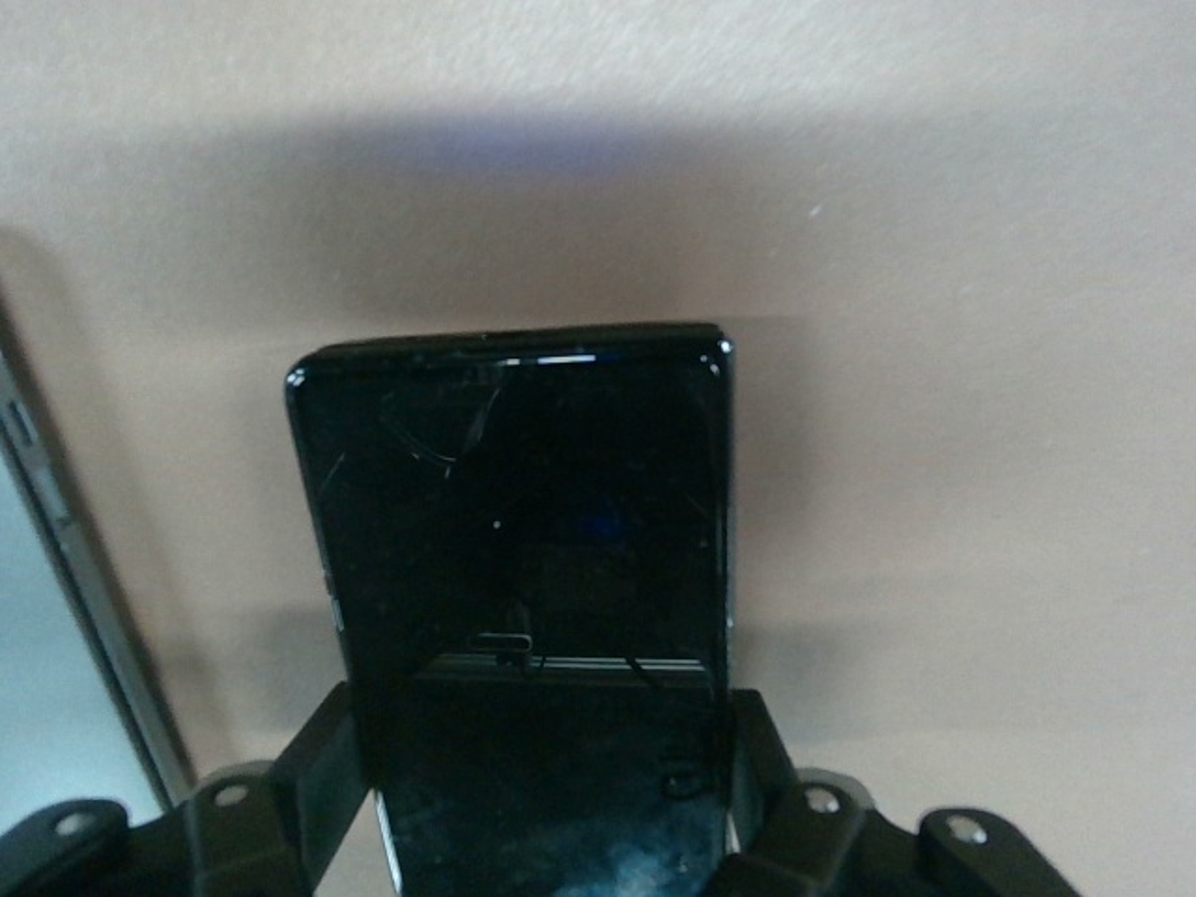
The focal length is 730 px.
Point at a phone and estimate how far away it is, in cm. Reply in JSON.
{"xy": [520, 490], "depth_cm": 11.7}
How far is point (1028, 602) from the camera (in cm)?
14.4
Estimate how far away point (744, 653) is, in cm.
15.0
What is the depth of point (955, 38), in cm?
10.5
